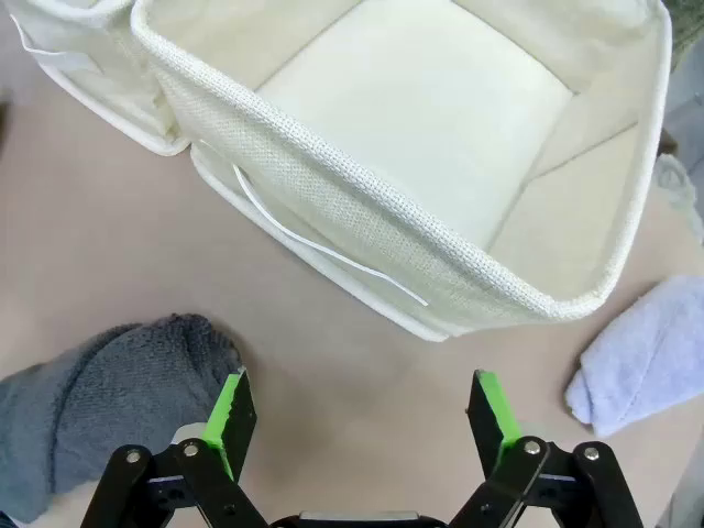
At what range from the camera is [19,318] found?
0.222 metres

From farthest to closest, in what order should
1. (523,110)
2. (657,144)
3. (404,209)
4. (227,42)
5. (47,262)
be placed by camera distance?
(523,110)
(47,262)
(227,42)
(657,144)
(404,209)

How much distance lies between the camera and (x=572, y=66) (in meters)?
0.282

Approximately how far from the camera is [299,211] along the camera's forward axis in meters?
0.175

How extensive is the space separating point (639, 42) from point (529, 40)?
0.364 feet

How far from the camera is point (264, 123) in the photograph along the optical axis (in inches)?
4.73

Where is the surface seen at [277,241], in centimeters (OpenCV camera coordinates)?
(-4.8, -2.1, 25.6)

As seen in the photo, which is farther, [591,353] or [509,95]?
[509,95]

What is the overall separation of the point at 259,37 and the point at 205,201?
11.4 centimetres

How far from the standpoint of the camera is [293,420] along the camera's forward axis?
24.0 centimetres

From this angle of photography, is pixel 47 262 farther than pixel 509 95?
No

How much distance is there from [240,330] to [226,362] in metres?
0.030

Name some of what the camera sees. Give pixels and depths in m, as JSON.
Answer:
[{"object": "grey roll", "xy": [110, 397], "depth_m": 0.202}, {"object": "folded light blue towel", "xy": [649, 356], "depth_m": 0.220}]

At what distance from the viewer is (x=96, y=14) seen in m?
0.121

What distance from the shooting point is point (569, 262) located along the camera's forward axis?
15.5 centimetres

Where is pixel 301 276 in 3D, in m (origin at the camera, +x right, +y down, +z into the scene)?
(-0.032, 0.002, 0.255)

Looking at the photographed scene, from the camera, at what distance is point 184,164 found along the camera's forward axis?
25.5 cm

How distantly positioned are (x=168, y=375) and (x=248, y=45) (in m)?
0.201
